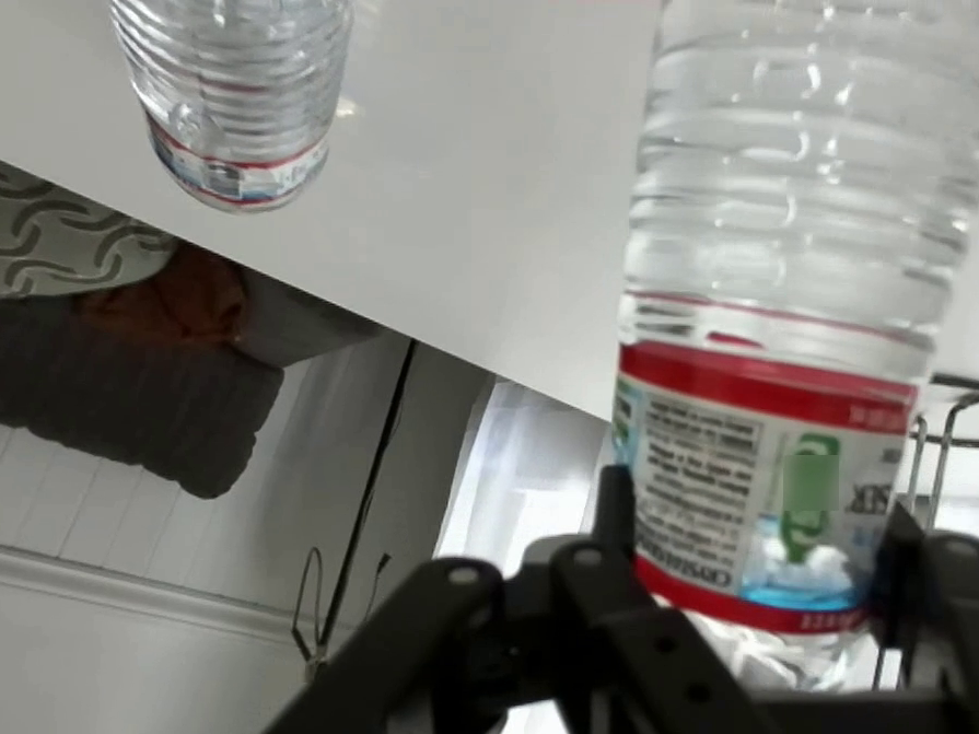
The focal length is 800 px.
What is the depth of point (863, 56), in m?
0.123
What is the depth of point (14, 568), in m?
1.674
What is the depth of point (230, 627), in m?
1.906
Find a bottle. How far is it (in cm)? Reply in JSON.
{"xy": [815, 146], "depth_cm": 12.8}
